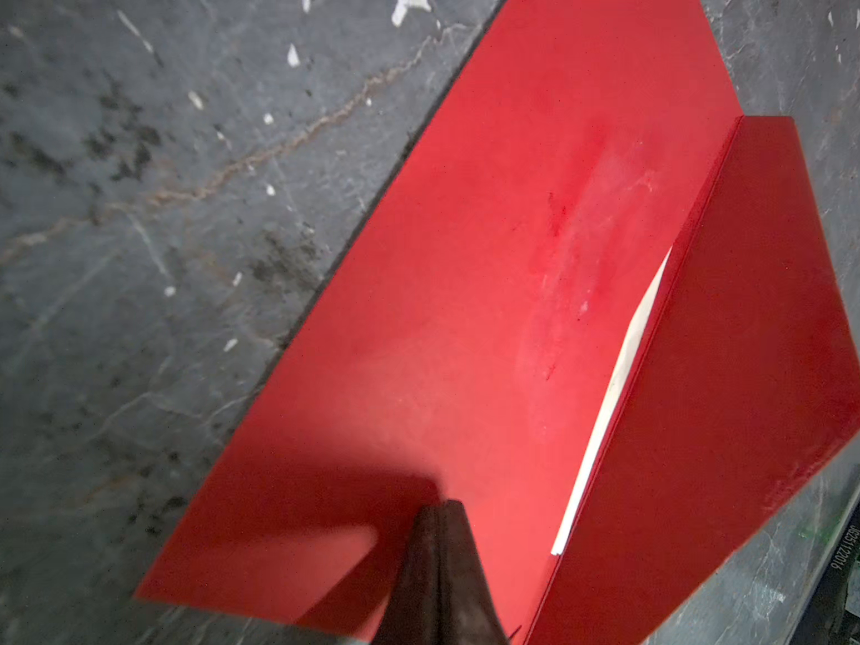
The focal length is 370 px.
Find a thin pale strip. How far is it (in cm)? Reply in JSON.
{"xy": [616, 392], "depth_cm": 13.2}
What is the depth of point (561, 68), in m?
0.106
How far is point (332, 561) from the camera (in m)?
0.084
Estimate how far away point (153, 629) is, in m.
0.069
